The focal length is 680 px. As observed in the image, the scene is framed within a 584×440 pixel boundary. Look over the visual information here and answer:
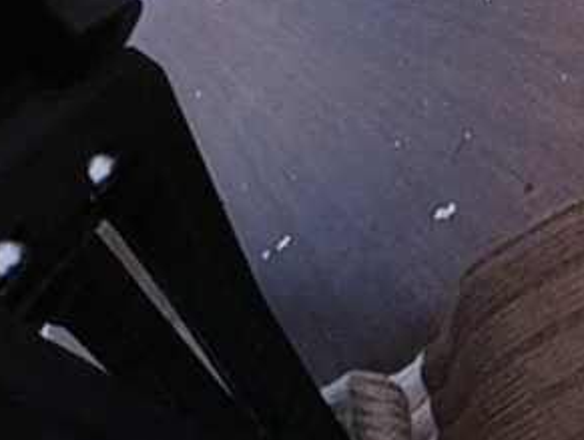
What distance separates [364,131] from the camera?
0.490 feet

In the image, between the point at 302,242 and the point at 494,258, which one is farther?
the point at 302,242

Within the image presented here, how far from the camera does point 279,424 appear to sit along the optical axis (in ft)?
0.326

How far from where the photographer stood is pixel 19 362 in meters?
0.069

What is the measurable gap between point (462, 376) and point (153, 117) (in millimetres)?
61

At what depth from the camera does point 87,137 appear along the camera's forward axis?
0.290ft

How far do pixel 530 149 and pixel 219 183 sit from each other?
4.33 inches

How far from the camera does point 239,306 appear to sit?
101mm

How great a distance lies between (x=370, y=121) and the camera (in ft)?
0.489

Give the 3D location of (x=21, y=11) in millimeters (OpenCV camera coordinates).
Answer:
(-34, -27, 80)

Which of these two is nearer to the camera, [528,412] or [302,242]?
[528,412]

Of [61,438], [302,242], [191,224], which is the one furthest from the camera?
[302,242]

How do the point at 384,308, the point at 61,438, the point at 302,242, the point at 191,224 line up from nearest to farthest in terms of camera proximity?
1. the point at 61,438
2. the point at 191,224
3. the point at 384,308
4. the point at 302,242

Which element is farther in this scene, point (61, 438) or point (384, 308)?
point (384, 308)

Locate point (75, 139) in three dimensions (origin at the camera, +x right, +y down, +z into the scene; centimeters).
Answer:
(-2.8, -1.1, 8.7)

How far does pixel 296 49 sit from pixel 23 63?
112mm

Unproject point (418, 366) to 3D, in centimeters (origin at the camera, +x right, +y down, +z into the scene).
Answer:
(2.1, 2.4, 11.1)

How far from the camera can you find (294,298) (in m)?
0.149

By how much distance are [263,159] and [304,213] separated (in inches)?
1.21

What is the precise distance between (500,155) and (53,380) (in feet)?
0.265

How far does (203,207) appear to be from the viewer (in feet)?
0.333

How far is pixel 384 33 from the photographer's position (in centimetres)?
15.7

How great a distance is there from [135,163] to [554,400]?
6.9cm
